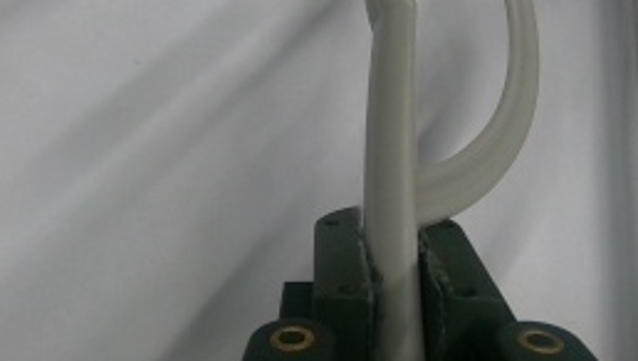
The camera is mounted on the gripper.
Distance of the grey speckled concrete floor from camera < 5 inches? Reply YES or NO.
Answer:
I can't find the grey speckled concrete floor in this picture.
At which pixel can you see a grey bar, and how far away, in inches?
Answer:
(x=394, y=295), 3.0 inches
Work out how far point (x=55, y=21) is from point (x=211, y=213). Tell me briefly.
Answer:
A string stretched from point (x=55, y=21) to point (x=211, y=213) would measure 3.5 inches.
